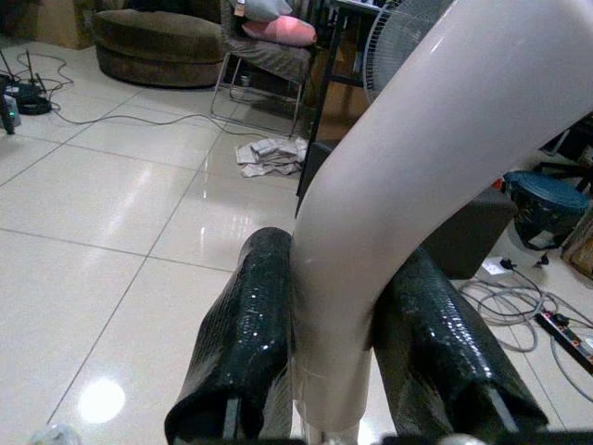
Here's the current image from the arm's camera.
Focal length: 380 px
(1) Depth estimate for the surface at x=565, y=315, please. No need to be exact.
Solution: about 1.11 m
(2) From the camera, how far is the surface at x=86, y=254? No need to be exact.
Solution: about 0.98 m
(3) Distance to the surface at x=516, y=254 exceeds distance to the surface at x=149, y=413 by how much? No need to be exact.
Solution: about 0.51 m
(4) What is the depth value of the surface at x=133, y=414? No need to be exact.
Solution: about 0.69 m
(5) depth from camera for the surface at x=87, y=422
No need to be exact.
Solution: about 0.67 m
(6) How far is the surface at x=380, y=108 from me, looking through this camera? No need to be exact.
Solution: about 0.06 m
